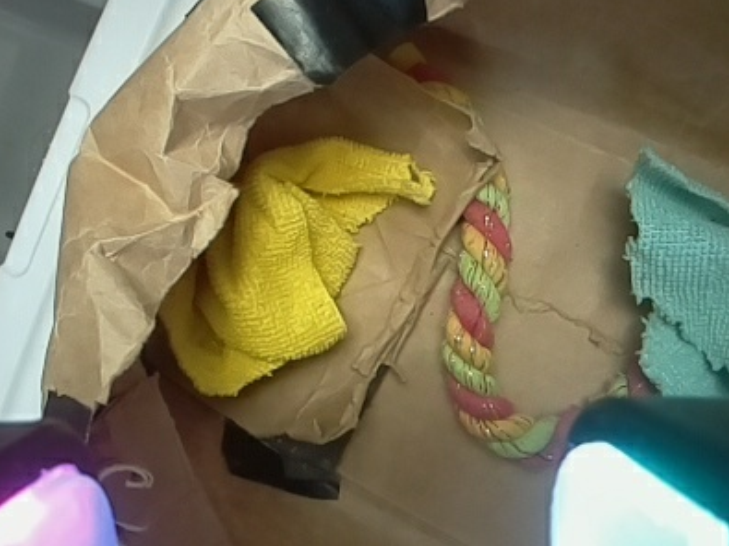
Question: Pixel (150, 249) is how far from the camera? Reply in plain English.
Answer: It's 14.0 centimeters away.

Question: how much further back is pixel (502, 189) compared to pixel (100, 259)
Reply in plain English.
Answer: I'd say 8.3 centimeters.

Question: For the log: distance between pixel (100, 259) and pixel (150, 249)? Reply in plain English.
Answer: Approximately 1.2 centimeters.

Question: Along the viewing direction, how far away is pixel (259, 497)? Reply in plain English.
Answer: Estimated at 24.0 centimeters.

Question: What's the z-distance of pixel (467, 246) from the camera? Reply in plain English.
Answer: 21.3 centimeters from the camera.

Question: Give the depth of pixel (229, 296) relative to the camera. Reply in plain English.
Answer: It's about 19.5 centimeters away.

